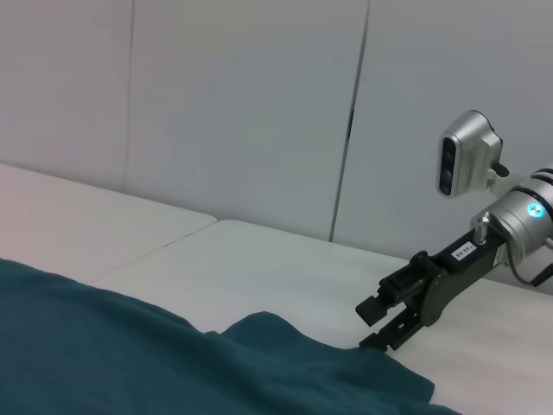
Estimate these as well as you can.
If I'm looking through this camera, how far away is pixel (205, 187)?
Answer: 88.1 centimetres
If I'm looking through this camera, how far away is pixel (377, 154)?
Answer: 77.1 centimetres
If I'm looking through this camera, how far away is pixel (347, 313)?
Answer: 57.6 centimetres
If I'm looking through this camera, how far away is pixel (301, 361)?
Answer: 45.2 centimetres
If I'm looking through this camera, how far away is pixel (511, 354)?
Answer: 53.0 centimetres
